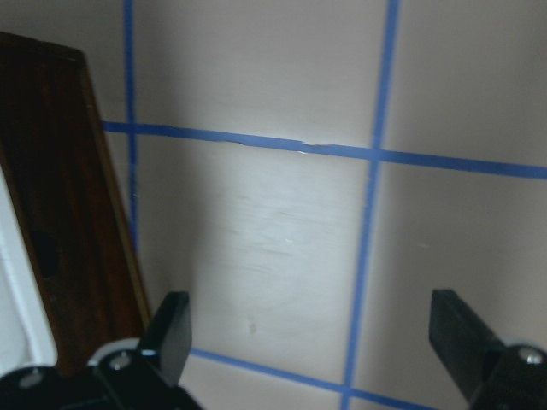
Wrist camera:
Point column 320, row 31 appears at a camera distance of 33.1 cm.
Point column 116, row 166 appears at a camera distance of 40.8 cm.
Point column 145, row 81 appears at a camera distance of 38.1 cm.
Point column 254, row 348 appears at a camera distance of 41.6 cm.
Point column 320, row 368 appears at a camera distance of 40.0 cm.
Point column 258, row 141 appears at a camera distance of 36.5 cm.
